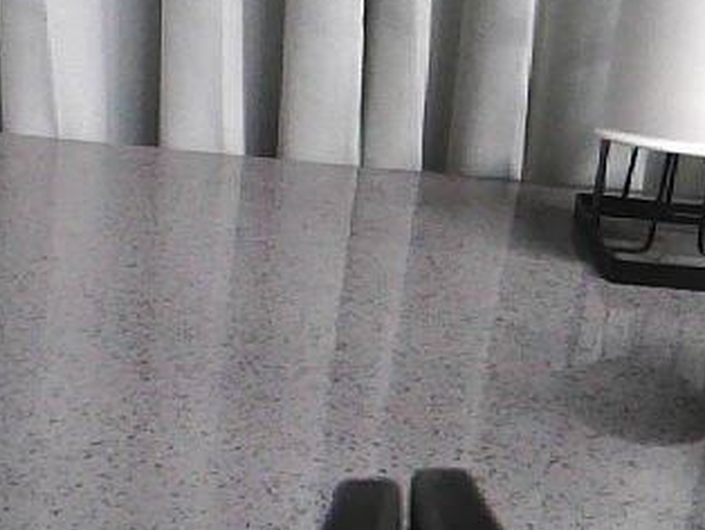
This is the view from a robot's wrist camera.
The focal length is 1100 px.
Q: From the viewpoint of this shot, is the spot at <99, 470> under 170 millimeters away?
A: No.
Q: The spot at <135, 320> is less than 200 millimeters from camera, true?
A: No.
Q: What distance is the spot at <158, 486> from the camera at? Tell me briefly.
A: Looks like 367 millimeters.
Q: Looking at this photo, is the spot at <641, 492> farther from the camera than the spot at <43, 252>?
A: No.
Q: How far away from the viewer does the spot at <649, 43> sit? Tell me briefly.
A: It's roughly 545 millimeters from the lens.
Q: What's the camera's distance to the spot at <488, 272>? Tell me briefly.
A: The camera is 592 millimeters from the spot at <488, 272>.
